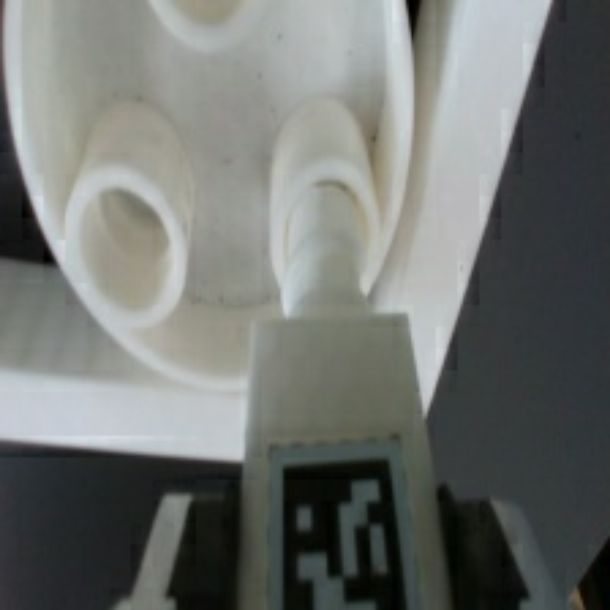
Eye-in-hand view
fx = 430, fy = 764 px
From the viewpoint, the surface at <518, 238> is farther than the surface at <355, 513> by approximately 10 cm.
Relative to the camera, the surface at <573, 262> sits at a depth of 17 cm.
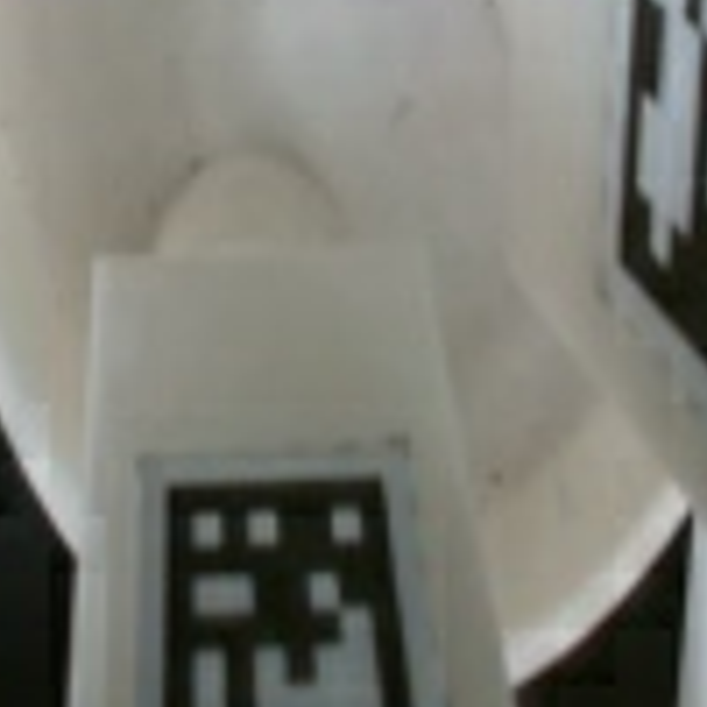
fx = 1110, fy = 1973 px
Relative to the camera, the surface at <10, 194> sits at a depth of 14 cm.
